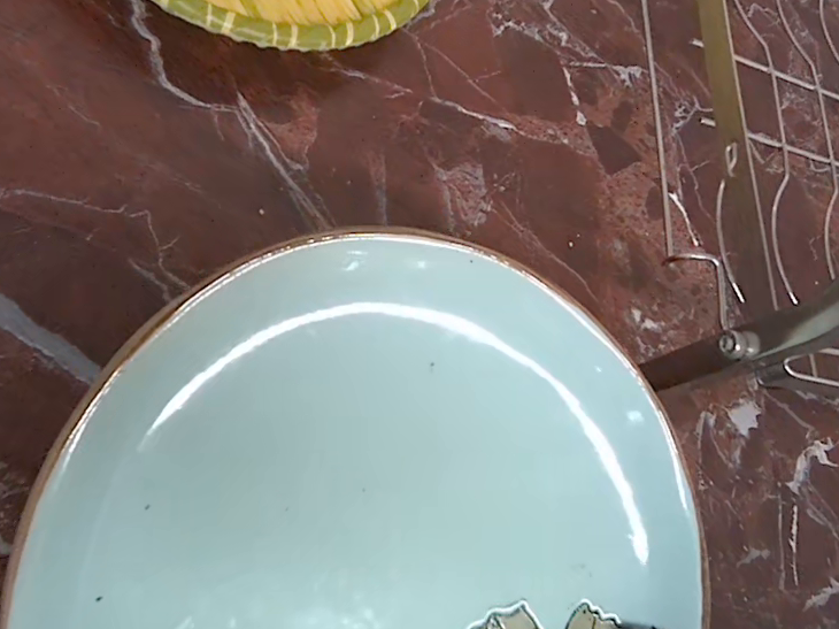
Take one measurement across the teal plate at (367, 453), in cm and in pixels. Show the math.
Actual size ≈ 19.9 cm
Edges: (6, 590), (701, 590)
Apparent size = 701 − 6 = 695 px
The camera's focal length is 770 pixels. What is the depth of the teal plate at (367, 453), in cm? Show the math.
Distance = focal length × actual size / apparent size = 770 × 19.9 / 695 = 22.0 cm
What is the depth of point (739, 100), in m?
0.279
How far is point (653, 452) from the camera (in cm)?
24.8
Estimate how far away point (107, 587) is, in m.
0.194
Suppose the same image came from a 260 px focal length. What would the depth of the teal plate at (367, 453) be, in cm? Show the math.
Distance = focal length × actual size / apparent size = 260 × 19.9 / 695 = 7.4 cm
